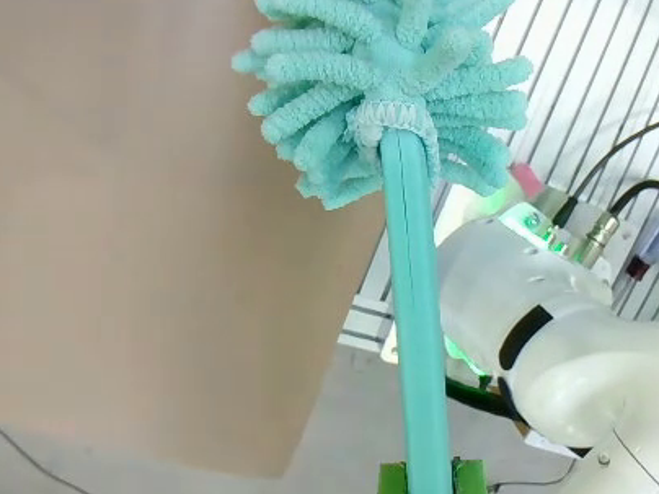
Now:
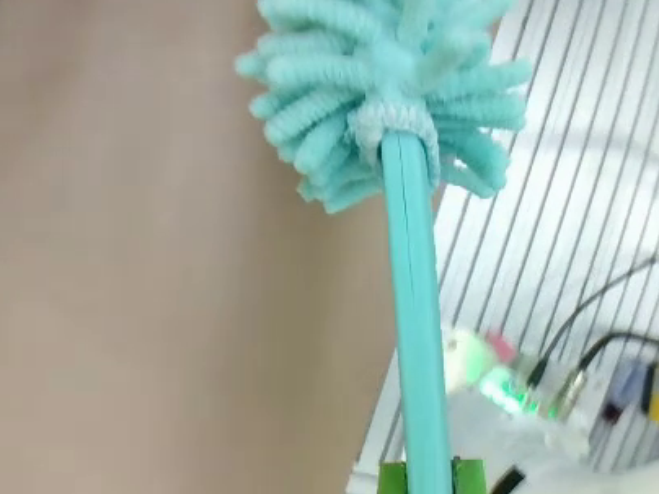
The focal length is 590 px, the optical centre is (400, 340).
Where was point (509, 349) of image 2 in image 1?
[537, 182]
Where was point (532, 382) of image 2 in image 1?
[558, 222]
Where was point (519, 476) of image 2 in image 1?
[542, 317]
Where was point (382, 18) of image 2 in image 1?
moved
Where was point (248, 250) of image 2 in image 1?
[254, 31]
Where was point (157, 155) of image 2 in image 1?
out of view
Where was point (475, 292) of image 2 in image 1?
hidden
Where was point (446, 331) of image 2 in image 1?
hidden
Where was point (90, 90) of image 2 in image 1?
out of view
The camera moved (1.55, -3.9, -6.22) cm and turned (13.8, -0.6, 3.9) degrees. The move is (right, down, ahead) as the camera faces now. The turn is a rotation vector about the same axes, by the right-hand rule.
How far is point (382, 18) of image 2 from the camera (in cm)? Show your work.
In image 1: it moved, so can't triangulate
Depth by eye ≈ 13.0 cm
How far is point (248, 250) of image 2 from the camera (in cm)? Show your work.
In image 1: (254, 31)
Lens distortion: too large to triangulate
Depth by eye ≈ 44.9 cm
